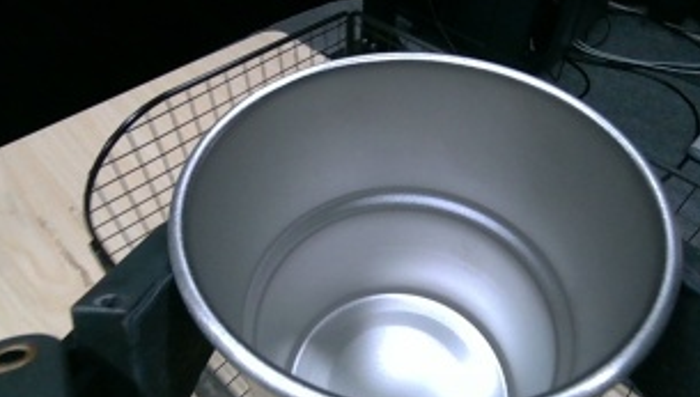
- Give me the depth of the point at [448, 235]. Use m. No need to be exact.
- 0.12 m
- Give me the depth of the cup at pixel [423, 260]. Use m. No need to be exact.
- 0.12 m
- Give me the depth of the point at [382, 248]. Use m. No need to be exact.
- 0.12 m
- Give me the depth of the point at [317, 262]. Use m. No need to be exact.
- 0.11 m
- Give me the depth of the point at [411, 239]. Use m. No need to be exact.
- 0.12 m
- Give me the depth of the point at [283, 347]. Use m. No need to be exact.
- 0.11 m
